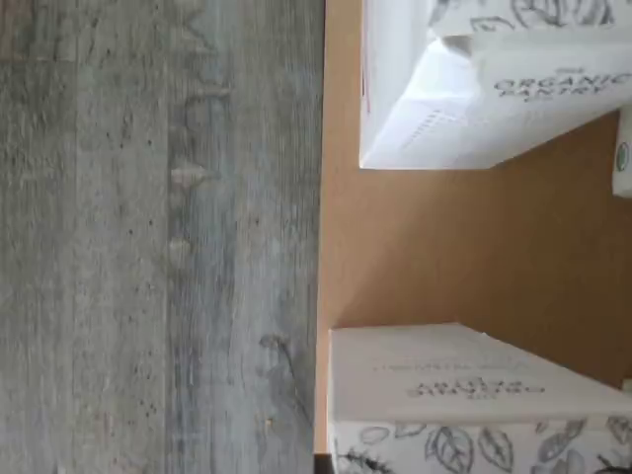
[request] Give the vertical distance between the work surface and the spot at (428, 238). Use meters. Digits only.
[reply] 0.00
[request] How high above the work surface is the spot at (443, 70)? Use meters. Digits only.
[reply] 0.17
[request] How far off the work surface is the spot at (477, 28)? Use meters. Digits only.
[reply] 0.18
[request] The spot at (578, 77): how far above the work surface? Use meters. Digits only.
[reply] 0.17
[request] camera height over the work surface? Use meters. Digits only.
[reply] 0.30
